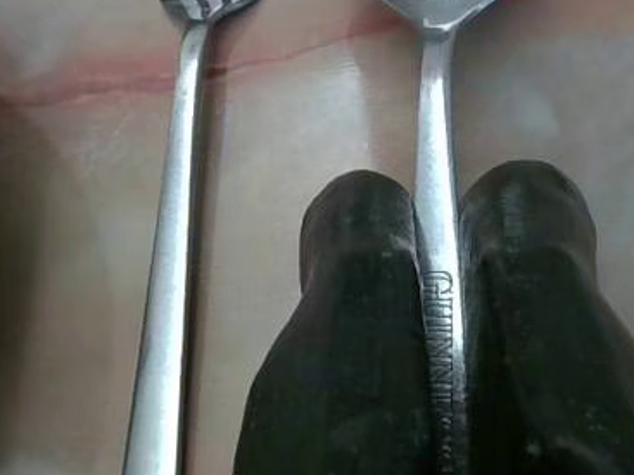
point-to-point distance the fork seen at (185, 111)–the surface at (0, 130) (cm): 3.6
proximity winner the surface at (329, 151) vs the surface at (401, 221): surface at (401, 221)
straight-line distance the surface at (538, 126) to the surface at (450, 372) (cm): 5.5
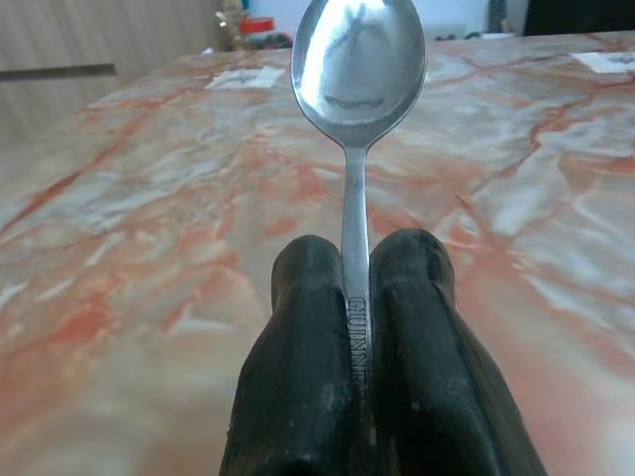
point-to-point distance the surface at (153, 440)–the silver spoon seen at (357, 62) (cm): 15.8
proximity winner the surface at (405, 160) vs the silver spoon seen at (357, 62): silver spoon seen at (357, 62)
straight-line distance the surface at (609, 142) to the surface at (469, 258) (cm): 21.7
